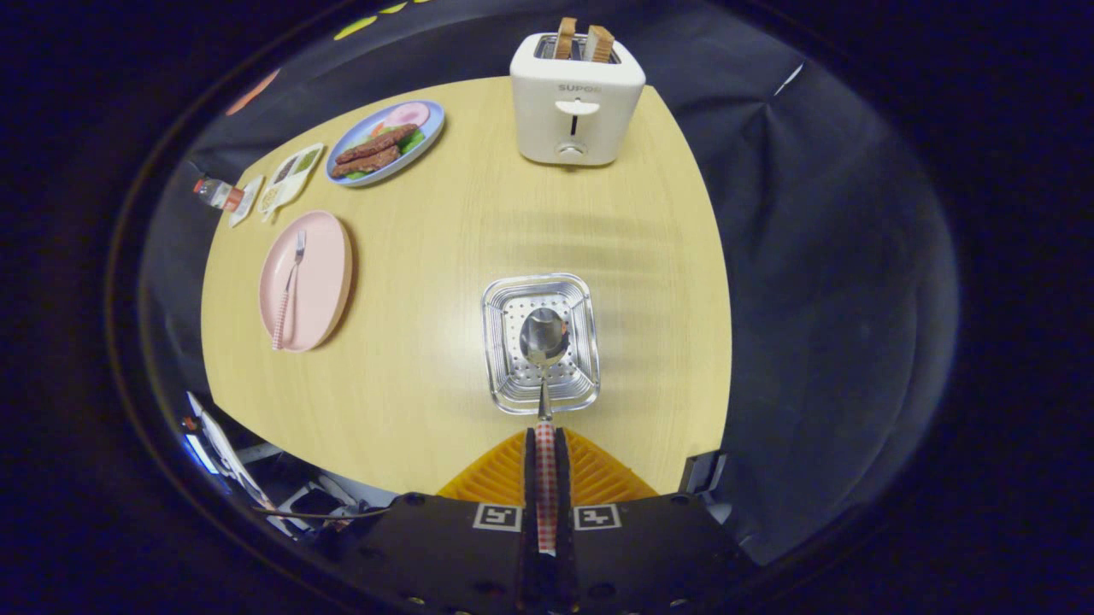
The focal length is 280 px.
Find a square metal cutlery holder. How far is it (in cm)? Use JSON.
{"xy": [581, 376], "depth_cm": 27.7}
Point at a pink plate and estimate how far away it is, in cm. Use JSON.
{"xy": [320, 273], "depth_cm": 26.4}
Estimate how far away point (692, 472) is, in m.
0.260
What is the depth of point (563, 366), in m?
0.277
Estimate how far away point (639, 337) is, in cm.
28.9
